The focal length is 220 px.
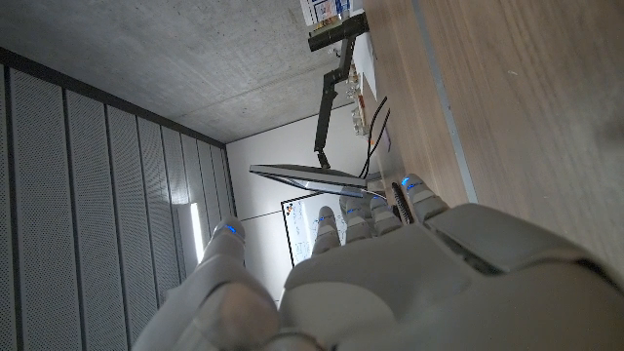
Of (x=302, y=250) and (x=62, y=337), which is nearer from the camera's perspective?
(x=62, y=337)

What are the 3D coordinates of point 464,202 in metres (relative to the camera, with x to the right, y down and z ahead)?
(0.187, 0.018, 0.267)

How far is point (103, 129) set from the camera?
1.334 m

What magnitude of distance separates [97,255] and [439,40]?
1659 millimetres

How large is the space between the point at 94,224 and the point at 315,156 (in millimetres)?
1802

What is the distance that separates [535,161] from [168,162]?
2.098 meters

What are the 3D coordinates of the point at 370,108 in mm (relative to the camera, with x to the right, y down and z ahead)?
(284, -349, 1058)

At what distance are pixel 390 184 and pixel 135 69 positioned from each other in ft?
5.121

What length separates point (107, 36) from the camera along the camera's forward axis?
104.4 centimetres

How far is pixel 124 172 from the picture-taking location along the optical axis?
4.584ft

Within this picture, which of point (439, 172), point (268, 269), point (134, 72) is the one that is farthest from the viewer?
point (268, 269)

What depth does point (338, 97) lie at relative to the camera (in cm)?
210.5

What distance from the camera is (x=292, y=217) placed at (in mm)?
2153

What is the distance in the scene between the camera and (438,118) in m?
0.288

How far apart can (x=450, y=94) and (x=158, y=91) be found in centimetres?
181.9

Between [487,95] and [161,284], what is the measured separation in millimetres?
1880

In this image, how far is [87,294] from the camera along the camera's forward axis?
1076 mm

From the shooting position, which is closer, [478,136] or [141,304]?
[478,136]

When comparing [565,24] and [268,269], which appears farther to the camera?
[268,269]

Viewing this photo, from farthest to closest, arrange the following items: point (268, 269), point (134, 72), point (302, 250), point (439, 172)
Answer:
point (268, 269), point (302, 250), point (134, 72), point (439, 172)

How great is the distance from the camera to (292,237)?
7.038ft

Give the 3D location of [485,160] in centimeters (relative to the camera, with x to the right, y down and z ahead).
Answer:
(16.6, -2.3, 20.8)

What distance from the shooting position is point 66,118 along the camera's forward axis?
1161 mm
